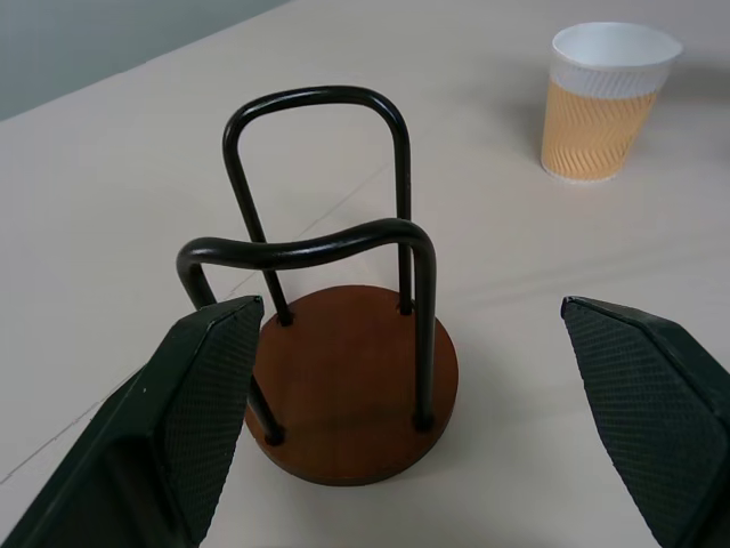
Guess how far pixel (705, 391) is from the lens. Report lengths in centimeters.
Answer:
6.2
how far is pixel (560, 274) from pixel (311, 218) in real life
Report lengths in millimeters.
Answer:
165
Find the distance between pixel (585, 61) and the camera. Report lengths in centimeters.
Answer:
29.0
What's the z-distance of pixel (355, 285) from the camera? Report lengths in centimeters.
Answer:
25.4
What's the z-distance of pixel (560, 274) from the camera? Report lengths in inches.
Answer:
10.1
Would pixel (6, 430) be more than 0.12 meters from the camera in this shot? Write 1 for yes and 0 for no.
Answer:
1
